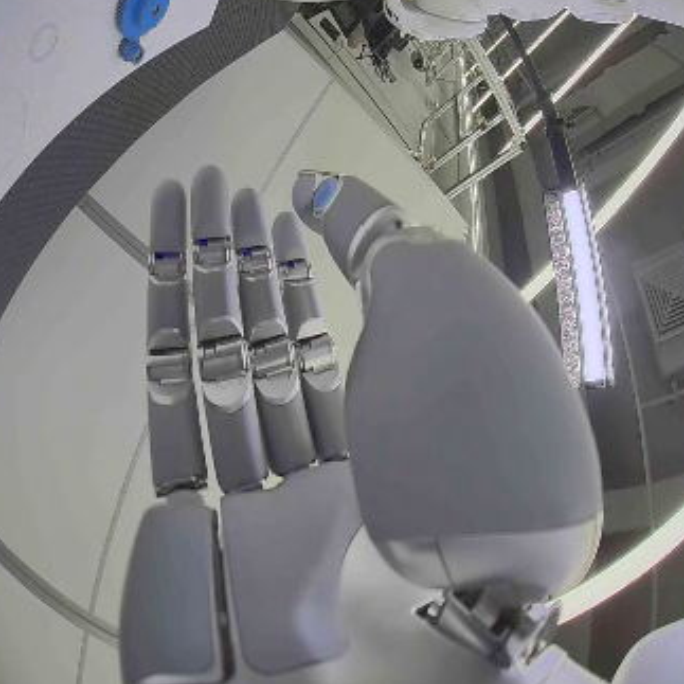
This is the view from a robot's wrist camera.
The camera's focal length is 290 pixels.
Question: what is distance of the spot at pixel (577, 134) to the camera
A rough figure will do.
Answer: 183 cm from the camera.

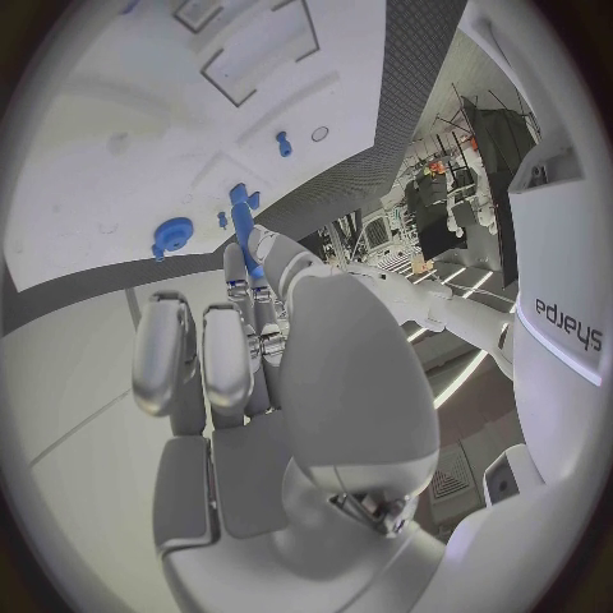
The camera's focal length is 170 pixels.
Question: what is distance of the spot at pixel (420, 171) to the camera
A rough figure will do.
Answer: 116 cm from the camera.

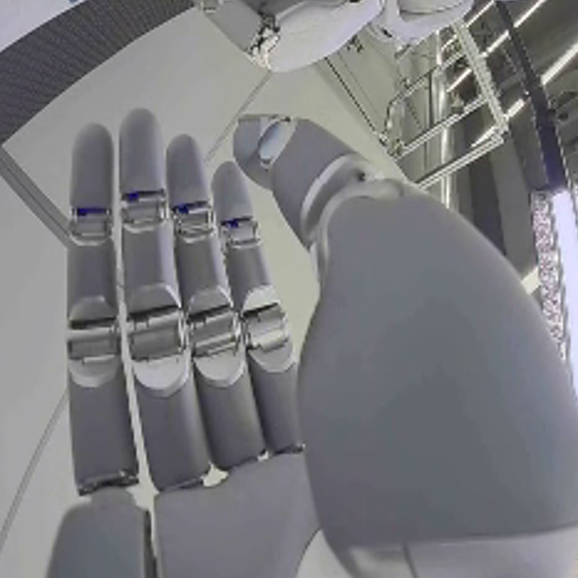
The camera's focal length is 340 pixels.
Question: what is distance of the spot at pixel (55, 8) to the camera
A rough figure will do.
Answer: 22 cm from the camera.

